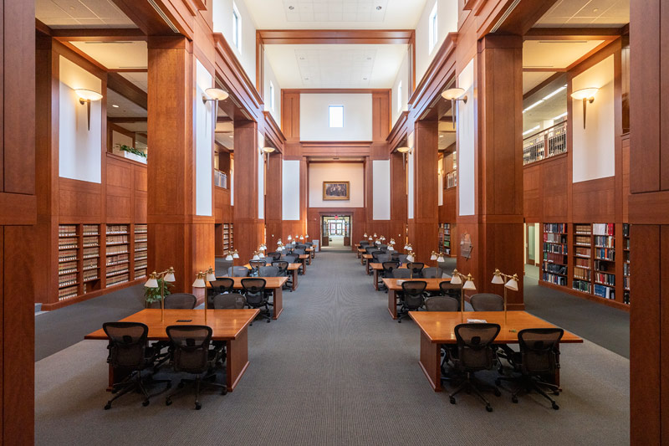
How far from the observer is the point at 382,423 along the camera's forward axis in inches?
139

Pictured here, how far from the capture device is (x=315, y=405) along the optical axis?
388 cm

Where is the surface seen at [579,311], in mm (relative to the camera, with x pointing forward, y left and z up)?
(7840, -5882, -2132)

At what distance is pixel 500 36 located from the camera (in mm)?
7000

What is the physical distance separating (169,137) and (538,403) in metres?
7.80

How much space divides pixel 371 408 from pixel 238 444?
4.95 feet

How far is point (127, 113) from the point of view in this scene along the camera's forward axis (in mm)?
13234

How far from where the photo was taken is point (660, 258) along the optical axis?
92.1 inches

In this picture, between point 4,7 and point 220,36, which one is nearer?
point 4,7

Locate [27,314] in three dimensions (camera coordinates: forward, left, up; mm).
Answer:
(2465, 2323, -689)

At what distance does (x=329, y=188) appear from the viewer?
23.9m

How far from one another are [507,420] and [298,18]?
47.8ft

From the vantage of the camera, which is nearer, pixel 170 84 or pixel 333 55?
pixel 170 84

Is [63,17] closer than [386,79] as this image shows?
Yes

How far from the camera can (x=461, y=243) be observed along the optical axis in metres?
8.28

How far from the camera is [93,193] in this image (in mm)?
9055

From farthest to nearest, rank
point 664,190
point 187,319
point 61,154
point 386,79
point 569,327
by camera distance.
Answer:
1. point 386,79
2. point 61,154
3. point 569,327
4. point 187,319
5. point 664,190

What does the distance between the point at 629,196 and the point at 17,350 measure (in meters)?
4.79

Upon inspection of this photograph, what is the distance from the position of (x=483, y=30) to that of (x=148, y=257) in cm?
866

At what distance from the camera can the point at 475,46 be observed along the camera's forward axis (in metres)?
7.32

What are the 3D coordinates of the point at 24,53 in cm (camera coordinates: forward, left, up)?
(245, 233, 128)

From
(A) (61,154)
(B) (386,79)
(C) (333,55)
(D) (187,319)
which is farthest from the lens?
(B) (386,79)

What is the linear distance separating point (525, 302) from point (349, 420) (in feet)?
23.0
